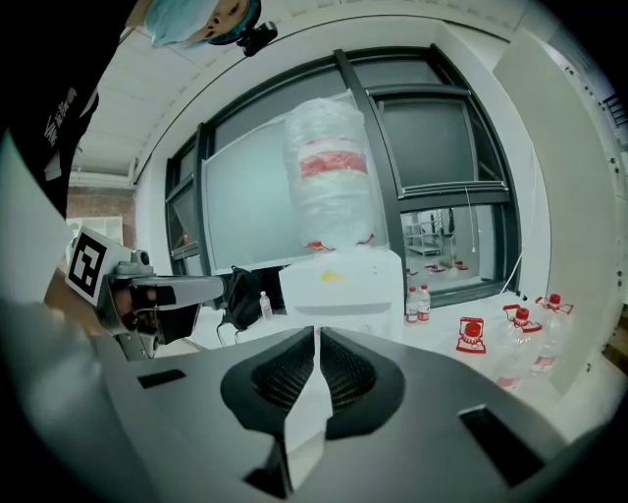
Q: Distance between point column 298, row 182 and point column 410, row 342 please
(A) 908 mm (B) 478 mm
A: A
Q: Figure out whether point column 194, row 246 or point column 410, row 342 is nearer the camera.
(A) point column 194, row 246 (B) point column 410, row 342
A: B
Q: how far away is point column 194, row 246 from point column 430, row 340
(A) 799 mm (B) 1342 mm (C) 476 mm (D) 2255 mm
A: D
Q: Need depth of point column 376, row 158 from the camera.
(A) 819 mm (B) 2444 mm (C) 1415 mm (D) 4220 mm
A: A
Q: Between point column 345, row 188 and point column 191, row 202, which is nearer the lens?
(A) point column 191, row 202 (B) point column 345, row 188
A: B
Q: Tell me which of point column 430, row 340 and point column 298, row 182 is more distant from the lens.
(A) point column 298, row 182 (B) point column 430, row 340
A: B
